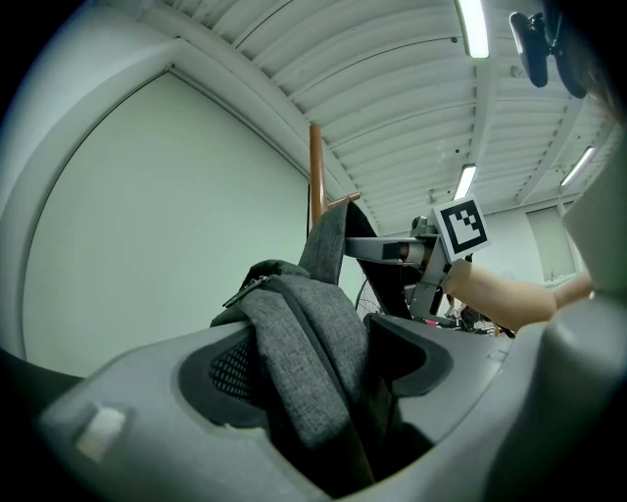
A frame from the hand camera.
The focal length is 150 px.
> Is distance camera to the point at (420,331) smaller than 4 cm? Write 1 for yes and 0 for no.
0
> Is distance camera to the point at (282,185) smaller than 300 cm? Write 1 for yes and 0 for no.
1
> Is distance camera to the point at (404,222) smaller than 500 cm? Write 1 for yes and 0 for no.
1
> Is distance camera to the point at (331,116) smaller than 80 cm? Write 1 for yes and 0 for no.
0
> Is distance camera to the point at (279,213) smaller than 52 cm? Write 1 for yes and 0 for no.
0
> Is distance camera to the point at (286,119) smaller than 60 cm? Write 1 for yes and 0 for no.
0
